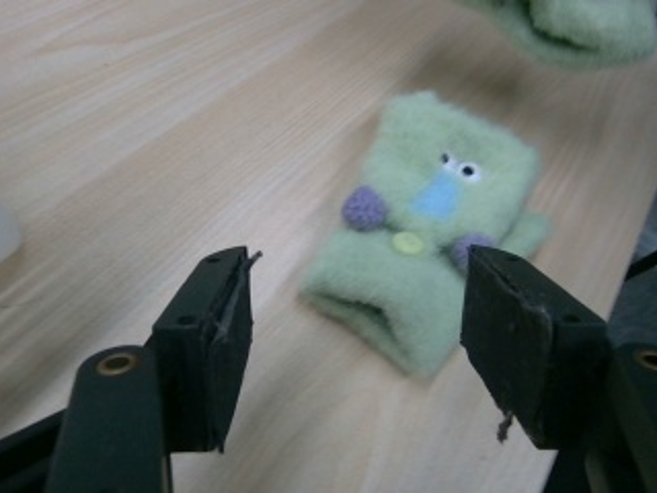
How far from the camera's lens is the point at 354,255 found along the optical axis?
15.4cm

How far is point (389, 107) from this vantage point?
0.190 meters

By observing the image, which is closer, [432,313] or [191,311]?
[191,311]

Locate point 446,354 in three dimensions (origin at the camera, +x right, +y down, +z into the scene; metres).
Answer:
(0.041, 0.038, 0.156)

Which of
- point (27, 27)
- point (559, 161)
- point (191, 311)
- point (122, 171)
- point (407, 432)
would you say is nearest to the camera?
point (191, 311)

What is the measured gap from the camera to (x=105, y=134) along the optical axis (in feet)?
0.578

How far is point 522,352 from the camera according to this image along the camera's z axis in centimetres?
7.7

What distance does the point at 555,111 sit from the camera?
0.809ft

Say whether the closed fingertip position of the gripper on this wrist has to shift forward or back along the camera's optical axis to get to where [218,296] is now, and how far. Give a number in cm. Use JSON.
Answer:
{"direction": "back", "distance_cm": 3.2}

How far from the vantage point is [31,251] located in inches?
5.78

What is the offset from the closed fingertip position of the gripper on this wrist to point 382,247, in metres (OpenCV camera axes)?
(0.011, -0.007, 0.046)

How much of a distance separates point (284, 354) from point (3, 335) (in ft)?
0.281

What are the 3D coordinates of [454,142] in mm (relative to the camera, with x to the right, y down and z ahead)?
(52, -43, 186)

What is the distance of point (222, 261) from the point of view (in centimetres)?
9.3

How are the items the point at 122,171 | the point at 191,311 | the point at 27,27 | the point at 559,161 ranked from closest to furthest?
the point at 191,311 → the point at 122,171 → the point at 27,27 → the point at 559,161

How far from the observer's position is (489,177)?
18.4 centimetres

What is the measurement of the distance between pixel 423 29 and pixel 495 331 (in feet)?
0.734

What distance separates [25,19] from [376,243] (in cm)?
18.7

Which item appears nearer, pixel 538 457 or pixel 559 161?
pixel 538 457

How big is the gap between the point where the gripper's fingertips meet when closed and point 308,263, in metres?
0.056

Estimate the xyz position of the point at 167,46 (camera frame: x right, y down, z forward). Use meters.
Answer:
(-0.076, -0.094, 0.208)

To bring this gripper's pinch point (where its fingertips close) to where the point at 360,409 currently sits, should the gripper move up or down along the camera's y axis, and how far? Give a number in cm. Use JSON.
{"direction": "down", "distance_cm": 4.6}

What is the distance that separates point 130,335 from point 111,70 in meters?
0.122

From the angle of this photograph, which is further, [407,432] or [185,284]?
[407,432]

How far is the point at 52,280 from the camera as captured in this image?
0.472 feet

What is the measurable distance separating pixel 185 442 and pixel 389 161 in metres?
0.134

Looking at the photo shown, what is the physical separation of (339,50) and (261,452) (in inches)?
7.66
